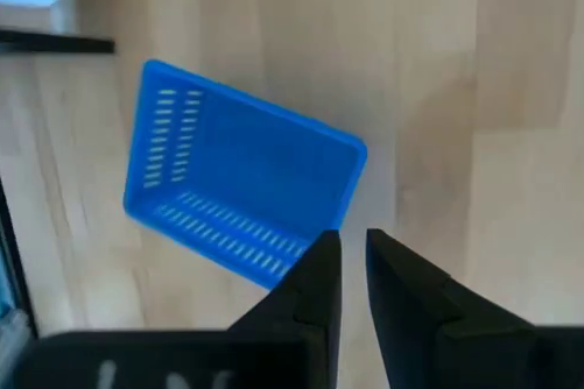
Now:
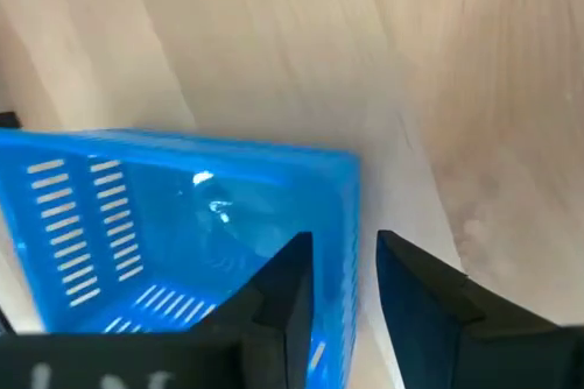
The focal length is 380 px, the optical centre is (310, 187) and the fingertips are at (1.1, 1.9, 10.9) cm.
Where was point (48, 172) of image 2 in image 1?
[166, 96]
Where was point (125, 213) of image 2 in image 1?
[190, 137]
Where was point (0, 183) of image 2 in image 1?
[147, 96]
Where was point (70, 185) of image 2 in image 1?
[171, 108]
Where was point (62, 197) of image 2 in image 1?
[166, 114]
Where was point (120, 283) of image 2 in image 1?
[171, 182]
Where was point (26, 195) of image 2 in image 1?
[152, 107]
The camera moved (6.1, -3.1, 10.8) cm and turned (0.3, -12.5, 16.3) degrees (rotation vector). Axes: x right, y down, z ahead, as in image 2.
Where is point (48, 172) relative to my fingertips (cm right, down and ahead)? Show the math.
Same point in image 1: (166, 96)
Lens distortion: small
Without the rotation = (166, 96) rotated by (-0.3, 12.5, -16.3) degrees = (236, 134)
Parallax in x = 236 − 48 = 188 px
Pixels from centre = 236 − 310 = -74 px
Depth = (focal length × move right − pixels from centre × move ahead) / parallax = (380 × 6.1 − (-74) × 10.8) / 188 = (2318 − (-799.2)) / 188 = 3117.2 / 188 = 16.6 cm
Right of the camera ≈ -11.6 cm
Down from the camera ≈ -0.6 cm
Offset = (right, down, depth) − fingertips = (-11.6, -0.6, 16.6) − (1.1, 1.9, 10.9) = (-12.7, -2.5, 5.7) cm
Between the fingers? no
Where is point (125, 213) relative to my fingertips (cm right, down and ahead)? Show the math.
Same point in image 1: (190, 137)
Lens distortion: small
Without the rotation = (190, 137) rotated by (-0.3, 12.5, -16.3) degrees = (267, 164)
Parallax in x = 267 − 125 = 142 px
Pixels from centre = 267 − 310 = -43 px
Depth = (focal length × move right − pixels from centre × move ahead) / parallax = (380 × 6.1 − (-43) × 10.8) / 142 = (2318 − (-464.4)) / 142 = 2782.4 / 142 = 19.6 cm
Right of the camera = (x − centre x) × depth / focal length = (125 − 310) × 19.6 / 380 = -9.5 cm
Down from the camera = (y − centre y) × depth / focal length = (213 − 187) × 19.6 / 380 = 1.3 cm
Offset = (right, down, depth) − fingertips = (-9.5, 1.3, 19.6) − (1.1, 1.9, 10.9) = (-10.6, -0.6, 8.7) cm
Between the fingers? no
